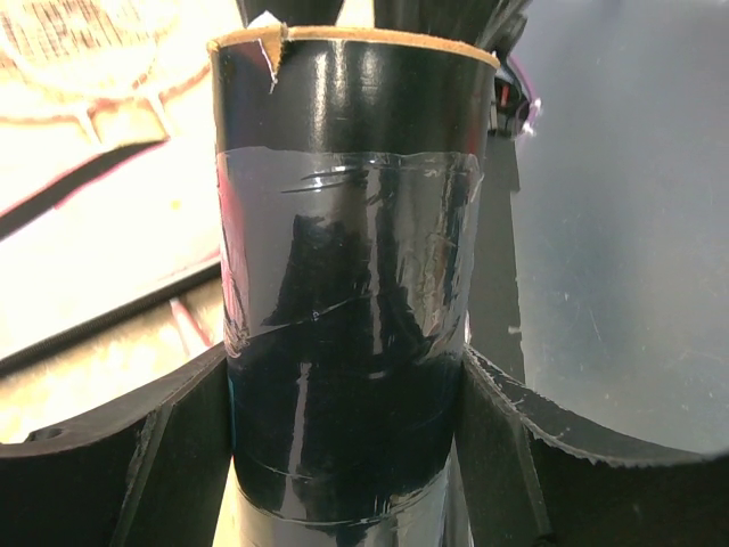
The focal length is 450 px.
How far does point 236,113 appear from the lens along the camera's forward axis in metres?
0.085

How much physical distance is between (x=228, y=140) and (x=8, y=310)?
32.1 centimetres

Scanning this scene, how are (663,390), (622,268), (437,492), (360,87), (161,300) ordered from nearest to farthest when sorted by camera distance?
(360,87), (437,492), (161,300), (663,390), (622,268)

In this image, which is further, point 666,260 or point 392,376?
point 666,260

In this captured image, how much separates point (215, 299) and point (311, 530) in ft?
0.913

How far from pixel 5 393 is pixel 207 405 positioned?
297 millimetres

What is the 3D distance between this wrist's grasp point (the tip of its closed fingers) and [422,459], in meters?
0.049

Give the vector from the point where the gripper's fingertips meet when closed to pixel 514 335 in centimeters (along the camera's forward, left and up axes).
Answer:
(22.9, -12.9, -2.5)

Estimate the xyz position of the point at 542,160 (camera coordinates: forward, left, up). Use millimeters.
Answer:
(459, -178, 122)

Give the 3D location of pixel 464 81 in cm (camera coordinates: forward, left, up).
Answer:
(8.5, -1.8, 3.8)

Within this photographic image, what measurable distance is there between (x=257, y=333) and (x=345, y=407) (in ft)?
0.081

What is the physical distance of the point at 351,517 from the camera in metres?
0.104

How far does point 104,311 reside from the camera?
317 millimetres

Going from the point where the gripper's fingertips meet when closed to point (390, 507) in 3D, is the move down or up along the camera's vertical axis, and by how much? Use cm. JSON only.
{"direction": "down", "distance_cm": 3.2}

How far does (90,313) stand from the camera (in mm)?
315

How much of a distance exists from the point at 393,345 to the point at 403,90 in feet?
0.165

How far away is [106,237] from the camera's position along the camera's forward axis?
33.3cm

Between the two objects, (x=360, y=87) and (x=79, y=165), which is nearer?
(x=360, y=87)

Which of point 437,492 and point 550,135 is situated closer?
point 437,492

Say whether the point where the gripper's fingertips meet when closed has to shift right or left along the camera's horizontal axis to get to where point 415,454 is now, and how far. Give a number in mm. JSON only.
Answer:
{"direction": "right", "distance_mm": 19}

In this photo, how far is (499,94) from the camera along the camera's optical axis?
488mm

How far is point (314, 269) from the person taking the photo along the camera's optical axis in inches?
3.43

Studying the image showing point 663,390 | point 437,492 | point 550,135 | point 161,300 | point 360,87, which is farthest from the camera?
point 550,135

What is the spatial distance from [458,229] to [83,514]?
8.2 centimetres

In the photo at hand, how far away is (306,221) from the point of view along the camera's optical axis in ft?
0.277

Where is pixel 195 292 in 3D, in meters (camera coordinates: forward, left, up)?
(0.349, 0.139, -0.012)

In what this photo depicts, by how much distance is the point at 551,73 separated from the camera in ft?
1.691
